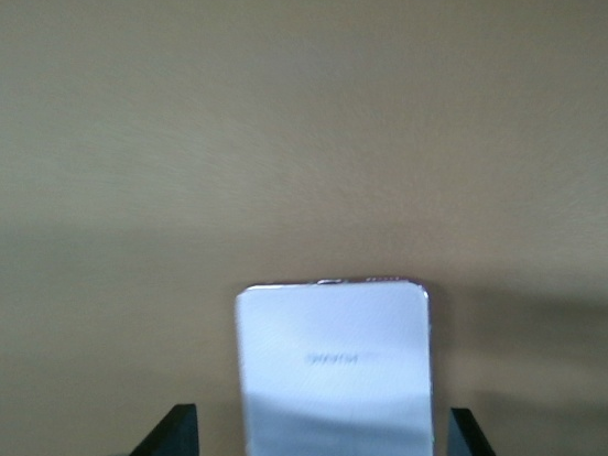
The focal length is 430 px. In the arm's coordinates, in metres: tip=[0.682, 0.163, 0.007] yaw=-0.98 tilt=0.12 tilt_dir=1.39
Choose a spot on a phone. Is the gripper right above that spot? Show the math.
Phone: at (334, 388)
Going straight down, the gripper lands at: (328, 413)
Error right in the picture ≈ 0.003 m
Error up in the picture ≈ 0.009 m
Picture right, in the arm's axes = (cos(yaw), sin(yaw)) = (cos(-0.98), sin(-0.98)) = (0.557, -0.830)
Picture up, in the arm's axes = (-sin(yaw), cos(yaw)) = (0.830, 0.557)
Move = error right · picture right + error up · picture up = 0.003 · (0.557, -0.830) + 0.009 · (0.830, 0.557) = (0.009, 0.003) m
Target = tip + move = (0.682, 0.163) + (0.009, 0.003) = (0.691, 0.166) m
Length of the move = √(0.009² + 0.003²) = 0.009 m
Lined up (within 0.02 m)? 0.009 < 0.02, so yes
